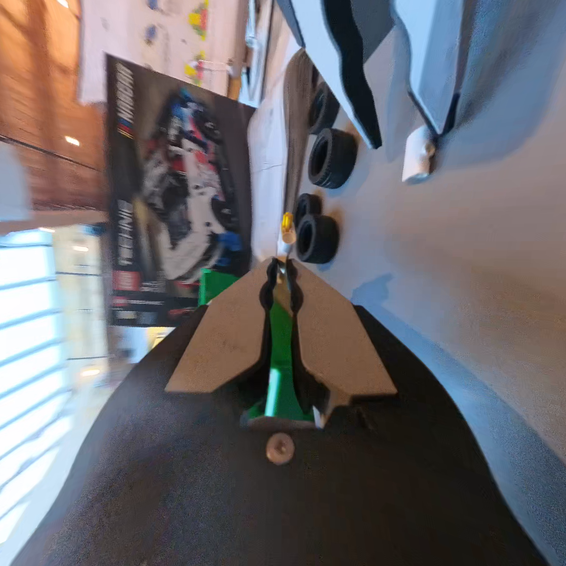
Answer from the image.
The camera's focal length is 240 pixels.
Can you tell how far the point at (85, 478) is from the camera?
The point at (85, 478) lies at roughly 49 mm from the camera.

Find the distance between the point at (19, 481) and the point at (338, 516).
The distance of the point at (19, 481) from the point at (338, 516) is about 7145 mm.

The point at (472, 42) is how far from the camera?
In this image, the depth of the point at (472, 42) is roughly 108 mm.

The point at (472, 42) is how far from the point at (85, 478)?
Taking depth into account, the point at (85, 478) and the point at (472, 42) are 205 mm apart.

